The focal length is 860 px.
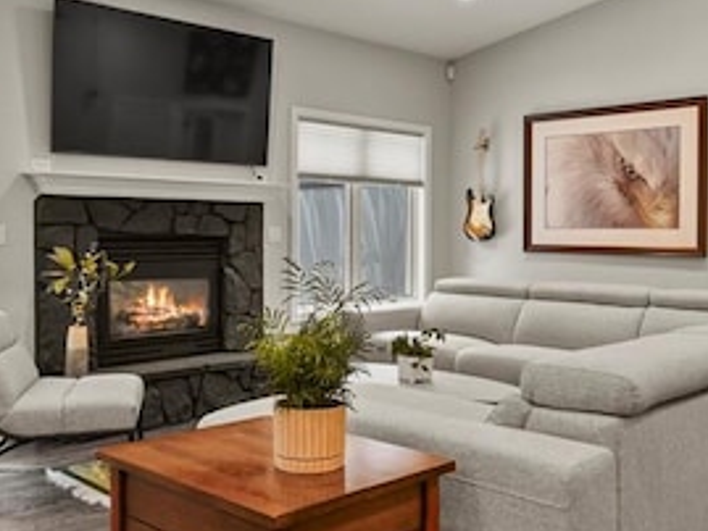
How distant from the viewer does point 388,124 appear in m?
6.95

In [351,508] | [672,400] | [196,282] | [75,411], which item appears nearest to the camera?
[351,508]

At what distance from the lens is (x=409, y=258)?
7444 millimetres

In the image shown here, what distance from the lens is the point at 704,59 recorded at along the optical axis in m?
5.93

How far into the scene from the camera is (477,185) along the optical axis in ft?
24.3

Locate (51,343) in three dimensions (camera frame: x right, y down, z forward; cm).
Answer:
(-174, 44, 503)

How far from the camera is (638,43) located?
20.6 ft

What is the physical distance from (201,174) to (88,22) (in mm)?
1204

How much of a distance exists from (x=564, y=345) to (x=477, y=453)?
144 inches

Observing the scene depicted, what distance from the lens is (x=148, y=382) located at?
5.13 m

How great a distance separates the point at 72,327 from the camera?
16.0 feet

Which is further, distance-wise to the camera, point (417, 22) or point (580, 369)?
point (417, 22)

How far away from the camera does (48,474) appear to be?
4220 mm

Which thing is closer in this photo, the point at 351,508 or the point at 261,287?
the point at 351,508

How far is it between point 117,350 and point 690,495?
3.77 metres

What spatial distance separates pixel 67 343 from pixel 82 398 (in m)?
1.06

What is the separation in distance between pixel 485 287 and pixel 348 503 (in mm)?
4583

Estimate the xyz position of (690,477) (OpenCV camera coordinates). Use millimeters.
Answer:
(934, 584, 2394)

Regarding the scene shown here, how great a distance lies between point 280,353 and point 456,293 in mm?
4615

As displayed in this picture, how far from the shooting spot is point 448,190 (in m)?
7.58

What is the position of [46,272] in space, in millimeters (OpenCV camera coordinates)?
(-1758, 32, 4975)

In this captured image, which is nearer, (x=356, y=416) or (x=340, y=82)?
(x=356, y=416)

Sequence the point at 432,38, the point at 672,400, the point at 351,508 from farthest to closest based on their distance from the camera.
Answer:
the point at 432,38
the point at 672,400
the point at 351,508
